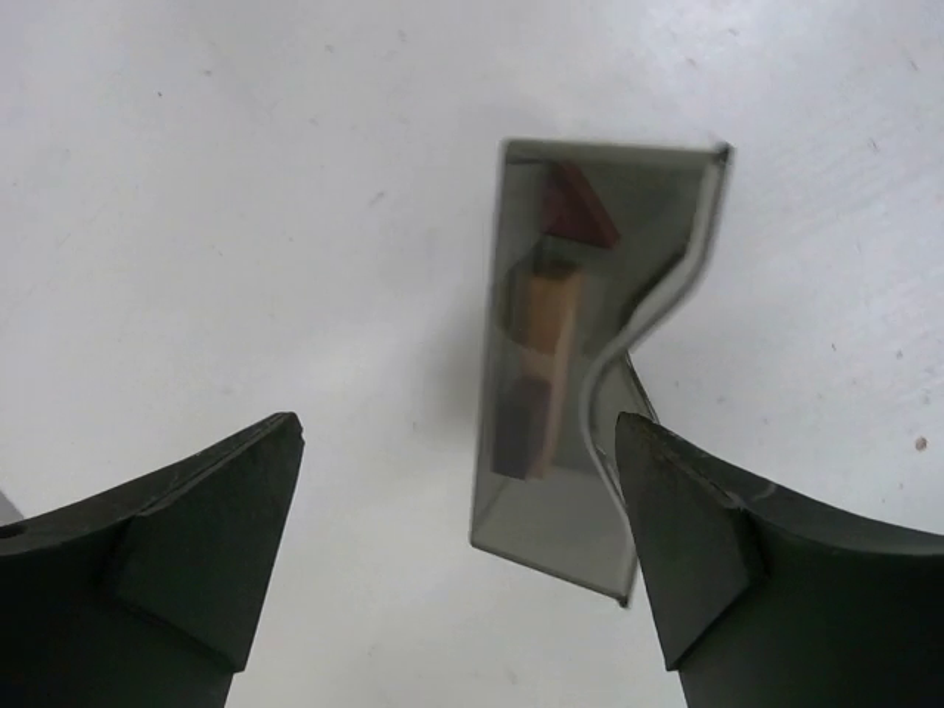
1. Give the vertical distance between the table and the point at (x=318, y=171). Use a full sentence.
Relative to the table, the height of the point at (x=318, y=171) is 0.0 inches.
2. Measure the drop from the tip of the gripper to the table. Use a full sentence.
The fingertips are 4.8 inches off the table.
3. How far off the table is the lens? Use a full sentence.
The camera is 9.7 inches above the table.
